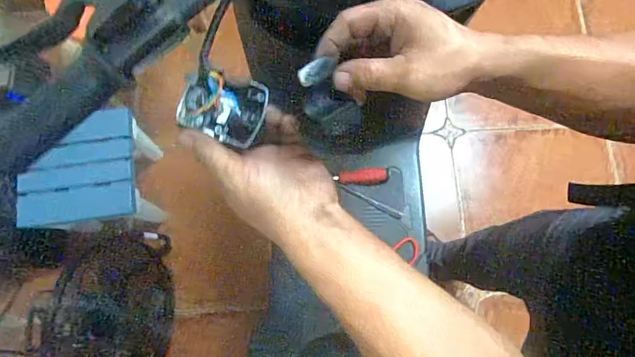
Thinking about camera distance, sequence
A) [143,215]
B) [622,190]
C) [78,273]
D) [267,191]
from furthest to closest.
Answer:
1. [143,215]
2. [78,273]
3. [622,190]
4. [267,191]

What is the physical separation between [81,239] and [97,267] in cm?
20.6

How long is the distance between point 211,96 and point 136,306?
3.168 ft

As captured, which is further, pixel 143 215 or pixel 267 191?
pixel 143 215

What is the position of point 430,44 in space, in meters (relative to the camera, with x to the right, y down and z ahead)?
(0.078, -0.093, 0.291)

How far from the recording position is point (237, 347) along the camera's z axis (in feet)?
3.98

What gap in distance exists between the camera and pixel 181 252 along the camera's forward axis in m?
1.23

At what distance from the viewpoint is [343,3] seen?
0.39m

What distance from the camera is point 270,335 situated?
1.22m

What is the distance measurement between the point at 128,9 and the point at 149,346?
1.06 meters

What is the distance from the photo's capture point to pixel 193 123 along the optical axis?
0.31m

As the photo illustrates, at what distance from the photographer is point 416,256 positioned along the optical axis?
0.89 metres

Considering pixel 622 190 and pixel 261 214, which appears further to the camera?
pixel 622 190

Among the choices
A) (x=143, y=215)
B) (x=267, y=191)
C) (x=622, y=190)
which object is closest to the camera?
(x=267, y=191)

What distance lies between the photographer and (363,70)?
0.30 meters

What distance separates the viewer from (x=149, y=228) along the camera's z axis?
121.1cm

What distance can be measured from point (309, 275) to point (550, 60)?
0.773ft

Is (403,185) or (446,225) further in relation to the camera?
(446,225)

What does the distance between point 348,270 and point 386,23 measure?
6.84 inches

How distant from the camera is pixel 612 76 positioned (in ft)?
1.03

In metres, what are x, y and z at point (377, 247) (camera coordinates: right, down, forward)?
(0.044, 0.050, 0.304)

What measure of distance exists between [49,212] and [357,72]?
917 millimetres

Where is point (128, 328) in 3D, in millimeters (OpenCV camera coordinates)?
(-492, 389, 1093)
